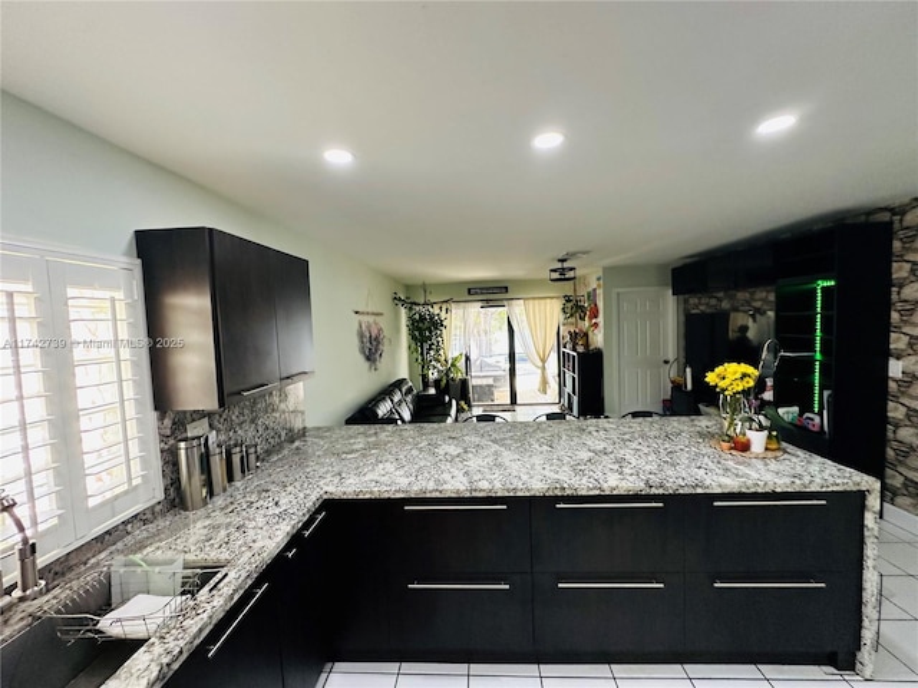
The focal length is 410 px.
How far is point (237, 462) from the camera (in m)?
2.035
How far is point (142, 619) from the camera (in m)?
1.172
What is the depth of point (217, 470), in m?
1.872
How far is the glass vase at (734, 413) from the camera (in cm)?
219.9
